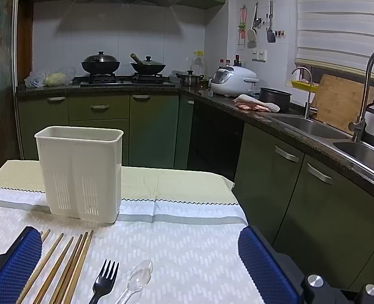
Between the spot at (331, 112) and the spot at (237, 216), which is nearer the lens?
spot at (237, 216)

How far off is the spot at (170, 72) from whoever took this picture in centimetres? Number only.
237.1

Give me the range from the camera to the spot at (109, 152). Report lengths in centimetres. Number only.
35.0

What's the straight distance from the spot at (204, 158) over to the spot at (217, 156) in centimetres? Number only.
16.4

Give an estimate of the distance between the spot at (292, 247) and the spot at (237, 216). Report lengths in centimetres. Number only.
53.8

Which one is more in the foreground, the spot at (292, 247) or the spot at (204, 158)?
spot at (292, 247)

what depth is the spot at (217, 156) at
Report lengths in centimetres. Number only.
143.1

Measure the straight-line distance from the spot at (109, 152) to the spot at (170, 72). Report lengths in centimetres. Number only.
217.6

